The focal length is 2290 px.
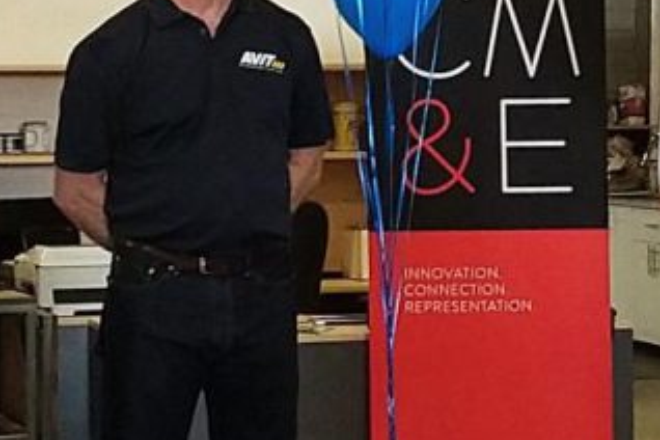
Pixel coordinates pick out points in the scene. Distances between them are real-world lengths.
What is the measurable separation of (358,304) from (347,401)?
3.93 feet

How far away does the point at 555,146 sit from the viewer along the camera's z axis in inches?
232

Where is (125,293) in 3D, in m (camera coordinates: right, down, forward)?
(-0.37, 0.13, 4.20)

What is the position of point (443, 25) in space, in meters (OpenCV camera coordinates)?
(0.29, -0.50, 5.90)

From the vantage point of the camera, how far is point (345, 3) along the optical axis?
4.59 m

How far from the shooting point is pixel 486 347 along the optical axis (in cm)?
593

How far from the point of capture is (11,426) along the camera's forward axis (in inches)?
265

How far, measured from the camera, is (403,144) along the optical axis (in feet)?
19.3

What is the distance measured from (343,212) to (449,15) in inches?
71.7

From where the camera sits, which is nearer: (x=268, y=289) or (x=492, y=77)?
(x=268, y=289)

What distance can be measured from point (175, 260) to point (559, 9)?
6.72 ft

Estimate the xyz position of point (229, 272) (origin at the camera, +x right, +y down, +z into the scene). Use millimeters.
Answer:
(-183, 96, 4170)

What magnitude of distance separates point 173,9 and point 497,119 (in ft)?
6.07

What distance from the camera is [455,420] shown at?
5.94 m

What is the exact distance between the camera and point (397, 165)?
5.93 m

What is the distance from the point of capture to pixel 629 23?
1267 centimetres

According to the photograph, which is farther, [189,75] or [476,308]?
[476,308]

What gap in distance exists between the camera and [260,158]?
4.19m

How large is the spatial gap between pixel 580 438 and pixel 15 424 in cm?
183

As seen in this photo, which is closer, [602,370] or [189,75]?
[189,75]

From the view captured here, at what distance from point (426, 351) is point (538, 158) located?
1.90ft
